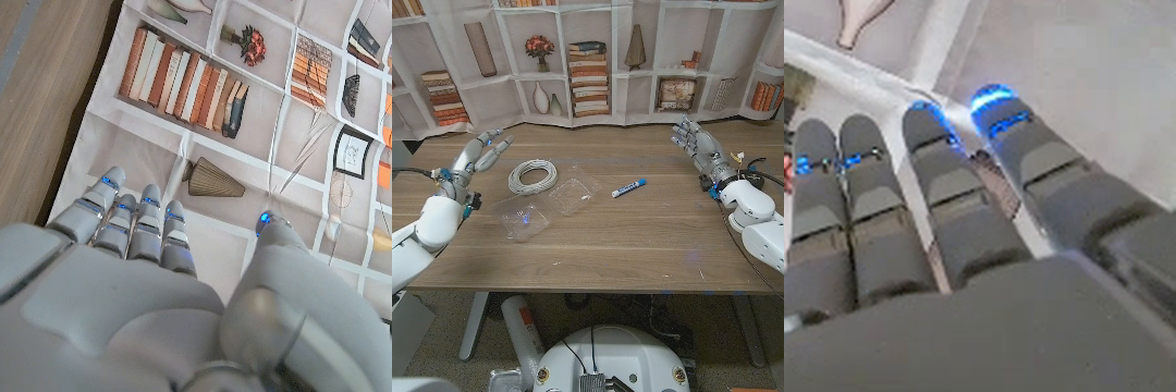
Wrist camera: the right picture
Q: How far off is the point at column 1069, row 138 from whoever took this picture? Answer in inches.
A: 20.1 inches.
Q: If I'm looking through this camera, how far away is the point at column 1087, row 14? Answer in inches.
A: 19.6 inches.
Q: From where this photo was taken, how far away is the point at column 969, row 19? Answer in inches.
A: 20.4 inches.
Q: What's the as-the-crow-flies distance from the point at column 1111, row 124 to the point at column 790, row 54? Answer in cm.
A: 25.4 centimeters.
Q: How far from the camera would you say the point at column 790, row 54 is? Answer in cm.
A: 48.9 centimeters.
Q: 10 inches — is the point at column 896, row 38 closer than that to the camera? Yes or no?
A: No.
